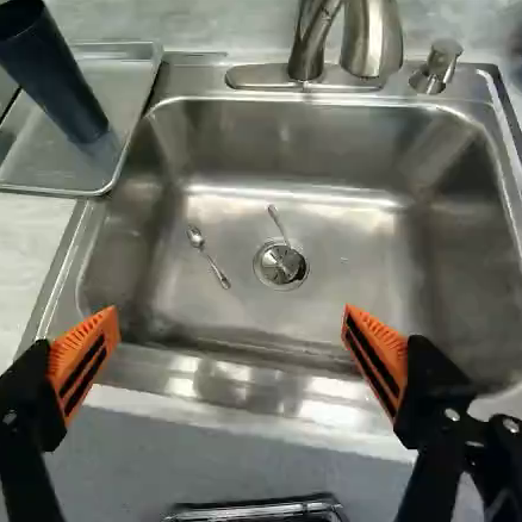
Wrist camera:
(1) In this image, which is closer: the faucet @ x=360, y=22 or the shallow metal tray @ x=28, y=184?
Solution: That would be the faucet.
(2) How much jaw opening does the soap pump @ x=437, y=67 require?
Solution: Looks like 4.5 centimeters.
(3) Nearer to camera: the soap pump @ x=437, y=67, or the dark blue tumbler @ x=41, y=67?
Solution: Should be the dark blue tumbler.
